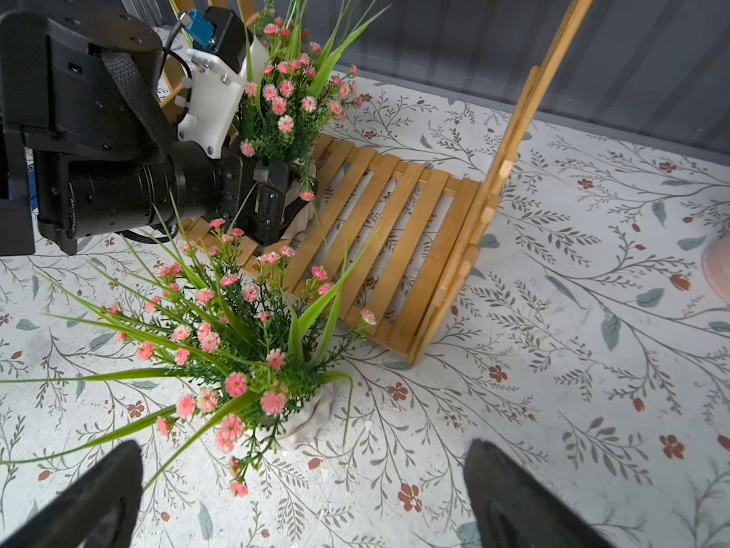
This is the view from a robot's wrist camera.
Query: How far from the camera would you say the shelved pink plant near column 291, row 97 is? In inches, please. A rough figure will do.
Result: 10 in.
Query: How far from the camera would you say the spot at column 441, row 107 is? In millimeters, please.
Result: 507 mm.
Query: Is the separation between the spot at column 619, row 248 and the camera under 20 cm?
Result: Nope.
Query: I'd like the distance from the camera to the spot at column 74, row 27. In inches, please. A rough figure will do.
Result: 5 in.
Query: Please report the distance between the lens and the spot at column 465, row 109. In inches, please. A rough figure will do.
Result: 20 in.
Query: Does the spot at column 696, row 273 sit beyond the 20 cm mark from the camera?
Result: Yep.
